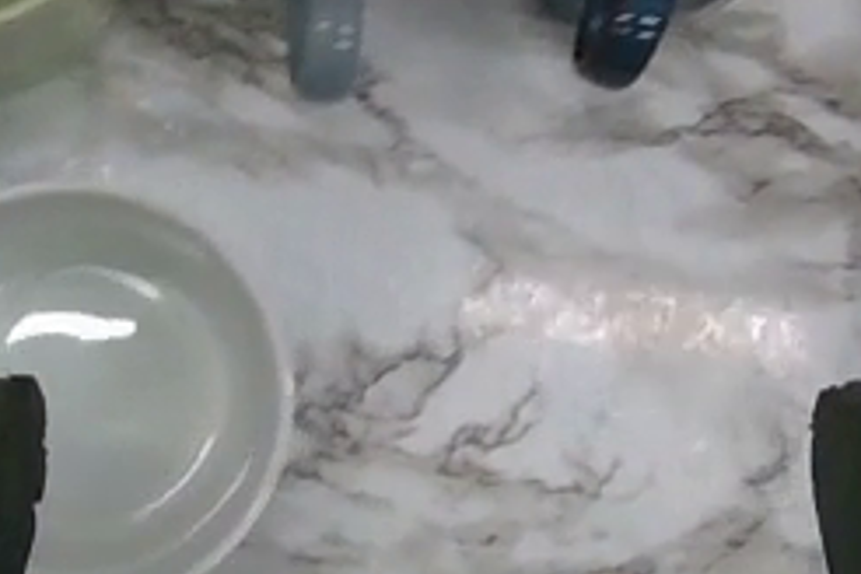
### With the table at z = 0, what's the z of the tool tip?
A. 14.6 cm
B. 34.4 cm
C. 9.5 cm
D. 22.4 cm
D

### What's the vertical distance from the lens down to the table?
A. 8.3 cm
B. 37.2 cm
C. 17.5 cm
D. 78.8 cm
B

